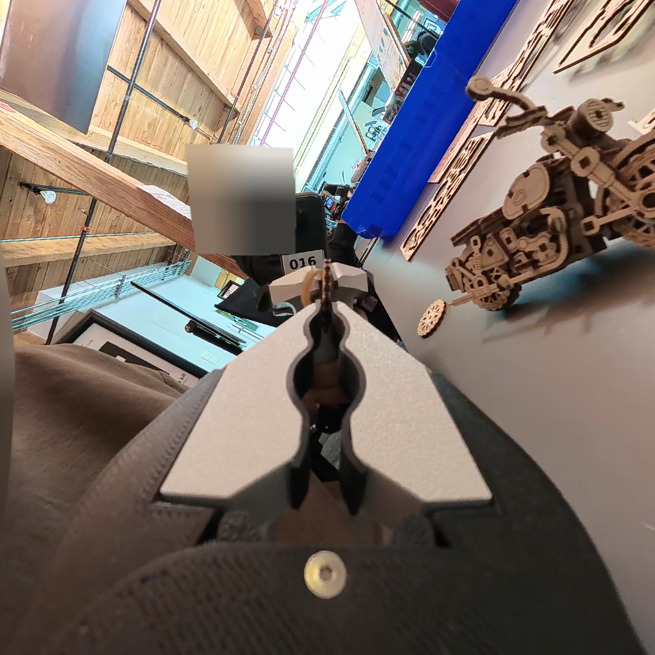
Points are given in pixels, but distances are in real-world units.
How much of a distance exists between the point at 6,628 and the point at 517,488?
254 millimetres

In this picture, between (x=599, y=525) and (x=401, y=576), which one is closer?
(x=401, y=576)

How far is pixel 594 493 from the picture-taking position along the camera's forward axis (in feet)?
0.338

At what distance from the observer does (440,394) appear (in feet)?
0.284

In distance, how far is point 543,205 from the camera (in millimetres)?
148

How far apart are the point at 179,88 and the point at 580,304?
5.713m

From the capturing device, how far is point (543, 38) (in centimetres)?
37.9

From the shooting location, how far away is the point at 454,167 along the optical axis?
0.470 meters

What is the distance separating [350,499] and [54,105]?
285.7 centimetres

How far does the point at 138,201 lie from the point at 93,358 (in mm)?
1956

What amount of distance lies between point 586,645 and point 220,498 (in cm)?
5.6

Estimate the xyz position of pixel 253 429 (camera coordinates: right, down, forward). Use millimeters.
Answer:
(-16, 23, 77)

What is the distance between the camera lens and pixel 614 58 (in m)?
0.230

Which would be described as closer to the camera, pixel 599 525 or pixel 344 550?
pixel 344 550

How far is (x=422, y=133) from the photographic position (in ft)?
1.927

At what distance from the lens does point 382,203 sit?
614mm

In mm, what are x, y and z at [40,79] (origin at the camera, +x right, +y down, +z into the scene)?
(-1637, -1410, 2017)

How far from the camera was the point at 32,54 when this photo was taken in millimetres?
1982

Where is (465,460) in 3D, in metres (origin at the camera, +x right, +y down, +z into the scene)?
(0.028, 0.027, 0.070)

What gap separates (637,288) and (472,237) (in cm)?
7.9
